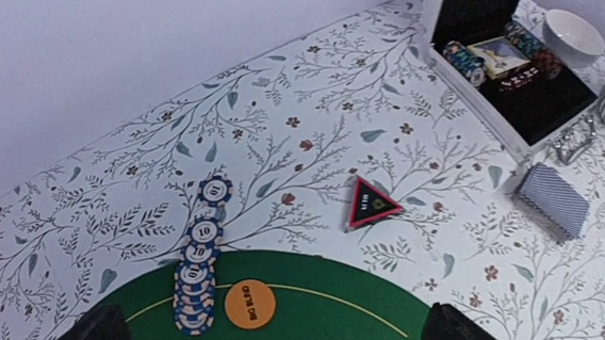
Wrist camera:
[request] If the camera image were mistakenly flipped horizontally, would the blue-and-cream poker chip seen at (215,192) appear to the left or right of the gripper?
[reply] Right
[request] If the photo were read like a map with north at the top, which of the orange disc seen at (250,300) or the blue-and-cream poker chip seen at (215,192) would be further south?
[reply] The orange disc
